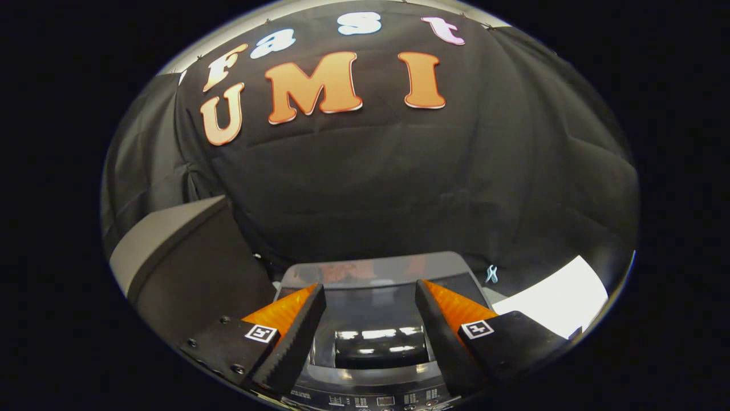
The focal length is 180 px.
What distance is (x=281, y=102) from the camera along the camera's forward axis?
1.876ft

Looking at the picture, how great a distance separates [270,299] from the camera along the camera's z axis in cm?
30.4

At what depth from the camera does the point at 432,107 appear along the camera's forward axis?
61.2 cm

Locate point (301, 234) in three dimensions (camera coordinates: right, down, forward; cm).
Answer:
(-36.0, 15.2, 90.7)

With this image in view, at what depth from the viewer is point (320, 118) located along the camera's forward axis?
0.631 metres

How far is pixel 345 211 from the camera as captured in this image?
0.843 meters

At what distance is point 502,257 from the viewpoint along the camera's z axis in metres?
0.942

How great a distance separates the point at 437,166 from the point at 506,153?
38.0 cm

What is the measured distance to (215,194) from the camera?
0.775 meters

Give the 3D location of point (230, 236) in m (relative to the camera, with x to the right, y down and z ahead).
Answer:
(-0.240, 0.055, 0.244)

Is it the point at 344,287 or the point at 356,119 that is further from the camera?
the point at 356,119

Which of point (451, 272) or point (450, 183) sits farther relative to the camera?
point (450, 183)

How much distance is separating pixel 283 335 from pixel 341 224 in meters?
0.820

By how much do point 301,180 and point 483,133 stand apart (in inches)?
33.83

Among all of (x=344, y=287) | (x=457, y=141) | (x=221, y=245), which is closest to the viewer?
(x=221, y=245)

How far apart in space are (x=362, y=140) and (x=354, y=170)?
0.489 feet

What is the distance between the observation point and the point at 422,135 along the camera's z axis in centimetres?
67.7

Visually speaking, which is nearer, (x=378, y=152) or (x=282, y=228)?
(x=378, y=152)

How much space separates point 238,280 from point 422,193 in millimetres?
772

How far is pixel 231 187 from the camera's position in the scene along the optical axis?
2.475ft

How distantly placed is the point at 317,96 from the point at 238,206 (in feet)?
2.511

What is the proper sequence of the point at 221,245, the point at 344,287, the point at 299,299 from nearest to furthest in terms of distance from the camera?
the point at 299,299, the point at 221,245, the point at 344,287

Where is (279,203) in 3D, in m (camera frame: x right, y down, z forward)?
(-0.438, -0.030, 0.815)
